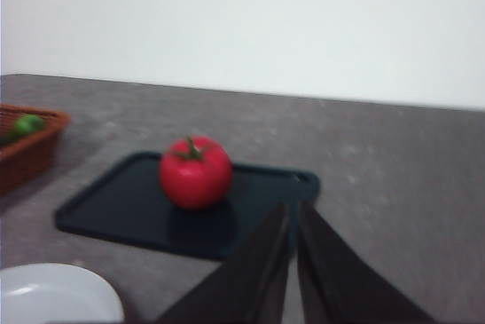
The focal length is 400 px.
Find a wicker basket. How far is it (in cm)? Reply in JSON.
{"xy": [28, 156], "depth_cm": 48.4}
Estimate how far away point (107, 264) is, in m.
0.371
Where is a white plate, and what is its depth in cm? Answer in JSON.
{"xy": [42, 294], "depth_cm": 33.4}
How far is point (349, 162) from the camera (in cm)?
53.1
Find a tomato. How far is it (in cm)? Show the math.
Pixel: (196, 168)
Opposite edges: (195, 137), (195, 209)
Size in the image = 209 − 137 = 72 px
Real size ≈ 7.9 cm
Distance from the camera = focal length × real size / size in the image = 400 × 7.9 / 72 = 43.9 cm
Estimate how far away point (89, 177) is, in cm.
50.8
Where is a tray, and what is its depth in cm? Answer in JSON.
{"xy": [125, 208], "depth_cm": 44.4}
